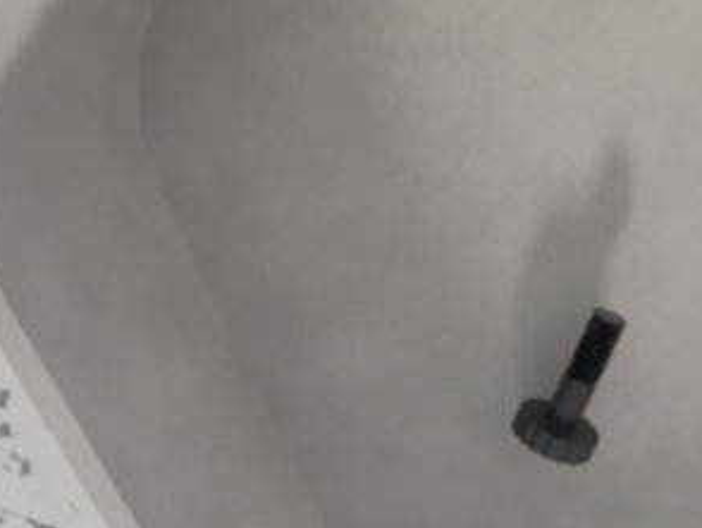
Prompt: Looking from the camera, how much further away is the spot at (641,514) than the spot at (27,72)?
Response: About 6.5 cm.

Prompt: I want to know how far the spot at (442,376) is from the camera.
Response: About 20.1 cm.

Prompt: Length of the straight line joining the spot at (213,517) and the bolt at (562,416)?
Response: About 7.5 cm.

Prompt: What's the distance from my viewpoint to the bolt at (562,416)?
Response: About 18.6 cm.

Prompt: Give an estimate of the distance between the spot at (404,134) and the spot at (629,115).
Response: About 4.6 cm.

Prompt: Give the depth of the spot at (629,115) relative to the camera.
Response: About 17.9 cm.

